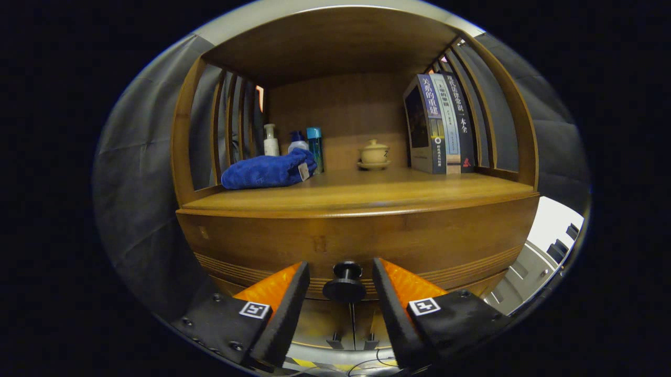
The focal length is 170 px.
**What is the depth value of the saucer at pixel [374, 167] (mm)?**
about 426 mm

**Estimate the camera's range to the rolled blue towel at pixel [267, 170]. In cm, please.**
about 28.7 cm

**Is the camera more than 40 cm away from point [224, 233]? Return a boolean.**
false

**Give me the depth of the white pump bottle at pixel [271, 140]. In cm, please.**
about 47.6 cm

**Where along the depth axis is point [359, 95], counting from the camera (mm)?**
about 464 mm

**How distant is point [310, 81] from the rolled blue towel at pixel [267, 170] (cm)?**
about 44.8 cm

